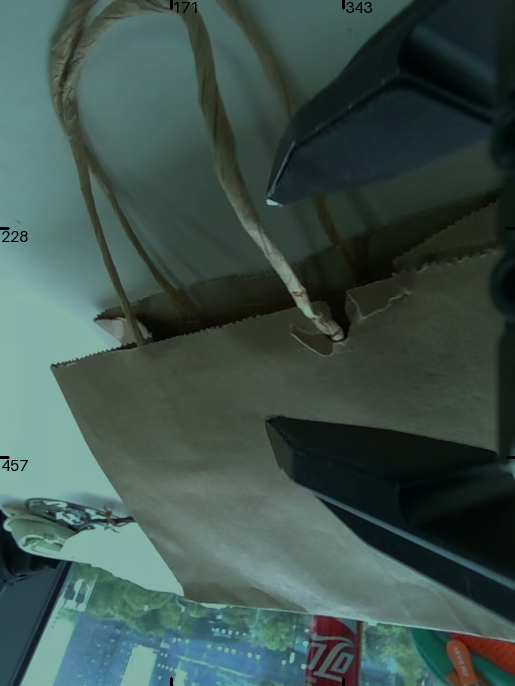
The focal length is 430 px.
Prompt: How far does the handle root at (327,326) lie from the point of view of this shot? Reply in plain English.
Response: I'd estimate 11.5 centimeters.

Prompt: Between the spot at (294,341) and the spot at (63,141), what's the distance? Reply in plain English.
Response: Estimated: 9.6 centimeters.

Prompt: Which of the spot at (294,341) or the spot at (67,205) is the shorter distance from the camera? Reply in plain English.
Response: The closer one is the spot at (294,341).

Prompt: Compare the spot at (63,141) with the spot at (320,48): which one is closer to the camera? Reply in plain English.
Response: It looks like the spot at (320,48) is nearer.

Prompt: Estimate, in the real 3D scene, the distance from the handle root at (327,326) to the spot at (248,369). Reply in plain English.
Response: It comes to 3.3 centimeters.

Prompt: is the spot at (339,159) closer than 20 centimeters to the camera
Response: Yep.

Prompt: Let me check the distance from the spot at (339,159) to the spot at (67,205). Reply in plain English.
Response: Somewhere around 10.9 centimeters.

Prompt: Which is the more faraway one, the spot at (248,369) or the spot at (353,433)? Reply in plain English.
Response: The spot at (248,369) is further away.

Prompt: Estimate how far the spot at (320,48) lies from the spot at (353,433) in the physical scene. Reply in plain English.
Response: Estimated: 8.8 centimeters.

